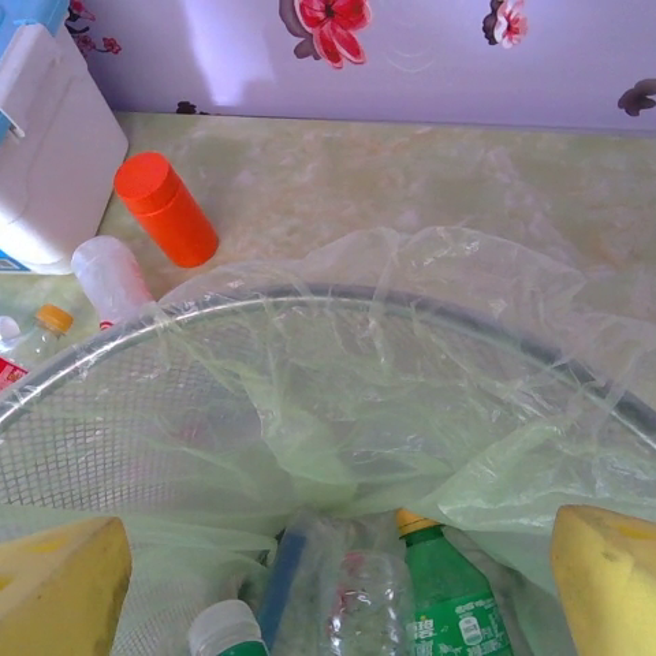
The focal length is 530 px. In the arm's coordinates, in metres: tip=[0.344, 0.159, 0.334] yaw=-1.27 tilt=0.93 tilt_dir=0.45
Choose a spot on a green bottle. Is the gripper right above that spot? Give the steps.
Green bottle: at (459, 622)
Spot straight below the gripper: (424, 585)
Offset right in the image ≈ 0.019 m
Offset up in the image ≈ -0.020 m
Image right, in the arm's axes = (cos(yaw), sin(yaw)) = (cos(-1.27), sin(-1.27)) = (0.296, -0.955)
Image up, in the arm's axes = (-sin(yaw), cos(yaw)) = (0.955, 0.296)
Move = offset right × image right + offset up × image up = 0.019 × (0.296, -0.955) + (-0.020) × (0.955, 0.296) = (-0.013, -0.024) m
New position = tip + move = (0.344, 0.159) + (-0.013, -0.024) = (0.331, 0.135) m
Distance to move = √((-0.013)² + (-0.024)²) = 0.027 m
Lined up (within 0.02 m)? 0.027 ≥ 0.02, so no
